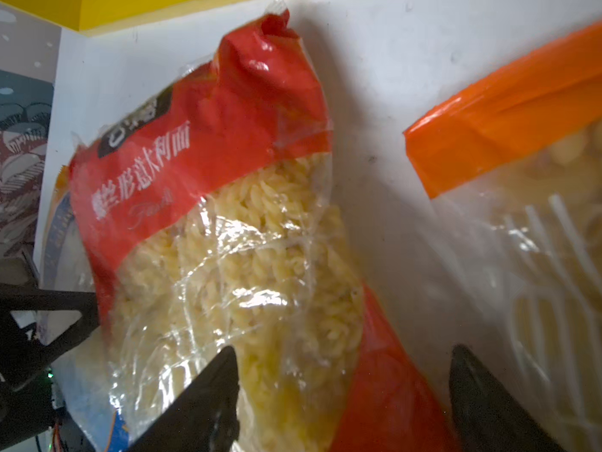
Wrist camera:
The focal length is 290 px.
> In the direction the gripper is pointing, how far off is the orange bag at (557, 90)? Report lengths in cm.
1.8cm
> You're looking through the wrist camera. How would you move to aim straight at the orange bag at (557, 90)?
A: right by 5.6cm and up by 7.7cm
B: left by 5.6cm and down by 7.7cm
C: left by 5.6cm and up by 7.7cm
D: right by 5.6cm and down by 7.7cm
A
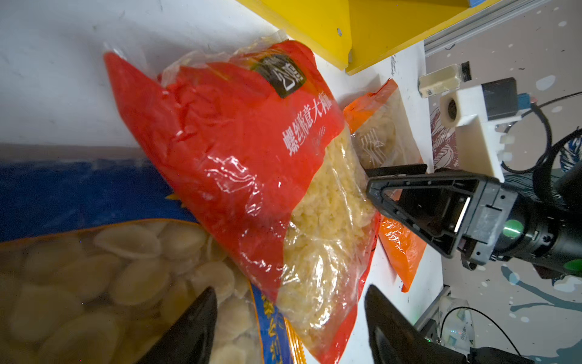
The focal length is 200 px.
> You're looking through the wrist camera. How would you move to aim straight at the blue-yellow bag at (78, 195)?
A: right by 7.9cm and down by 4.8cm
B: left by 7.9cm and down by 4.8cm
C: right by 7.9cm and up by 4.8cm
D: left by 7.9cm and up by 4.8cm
D
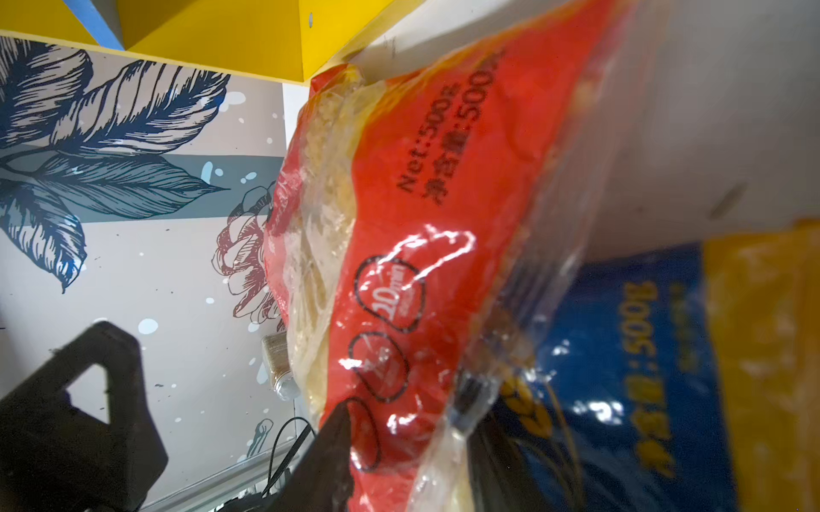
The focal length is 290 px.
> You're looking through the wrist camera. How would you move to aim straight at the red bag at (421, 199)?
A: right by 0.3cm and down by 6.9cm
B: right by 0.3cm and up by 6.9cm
B
